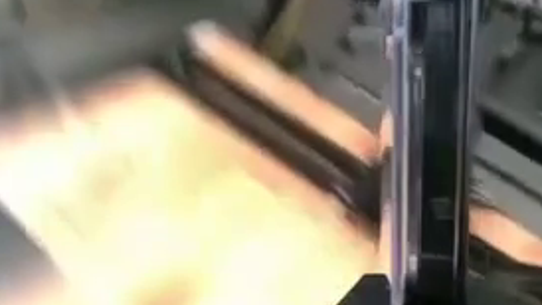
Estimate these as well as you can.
If you stretched a string from the surface at (198, 92) straight to the surface at (517, 92), how long would it be? Reply in plain English.
Answer:
The direct distance between the surface at (198, 92) and the surface at (517, 92) works out to 531 millimetres.
If you stretched a string from the surface at (141, 151) straight to the surface at (216, 260), how long would it be? Reply in plain English.
Answer:
The direct distance between the surface at (141, 151) and the surface at (216, 260) works out to 183 millimetres.
If you stretched a string from the surface at (175, 137) straight to the surface at (143, 296), how long would it be? Reply in plain English.
Answer:
The direct distance between the surface at (175, 137) and the surface at (143, 296) works out to 264 millimetres.
Tell me if the surface at (517, 92) is nearer to the camera than 700 millimetres. Yes or no?
Answer:
No.
Given the surface at (141, 278) and the surface at (141, 151), return the one farther from the camera. Reply in plain English.
Answer:
Measured from the camera, the farther of the surface at (141, 278) and the surface at (141, 151) is the surface at (141, 151).
How far does the surface at (216, 260) lie from the point of view of this shot? Reply in plain English.
Answer:
The distance between the camera and the surface at (216, 260) comes out to 654 millimetres.
nearer the camera? the surface at (175, 137) or the surface at (143, 296)
Reply in plain English.
Answer:
Comparing the surface at (175, 137) with the surface at (143, 296), the nearer to the camera is the surface at (143, 296).
Given 360 millimetres, is the surface at (198, 92) nearer the camera than that? Yes or no?
Answer:
No.
